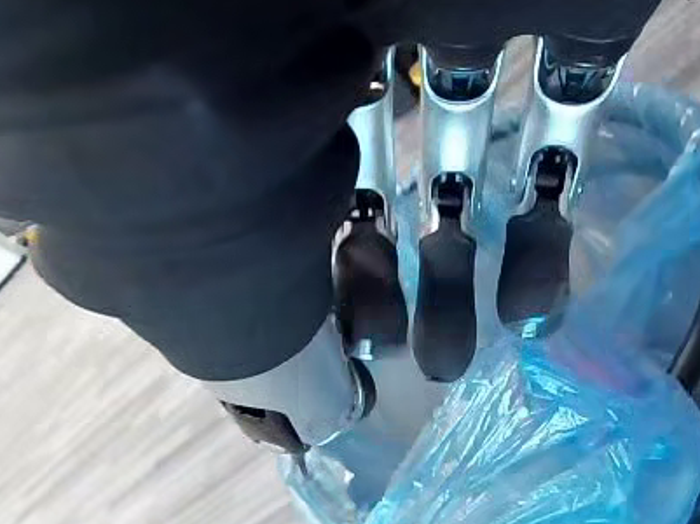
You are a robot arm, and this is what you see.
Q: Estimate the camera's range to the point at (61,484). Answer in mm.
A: 1078 mm
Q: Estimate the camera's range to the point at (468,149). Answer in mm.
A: 127 mm
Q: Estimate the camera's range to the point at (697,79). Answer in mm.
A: 551 mm
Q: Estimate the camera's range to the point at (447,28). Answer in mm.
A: 69 mm
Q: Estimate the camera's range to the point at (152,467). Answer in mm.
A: 873 mm
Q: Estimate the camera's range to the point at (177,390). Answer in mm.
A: 975 mm
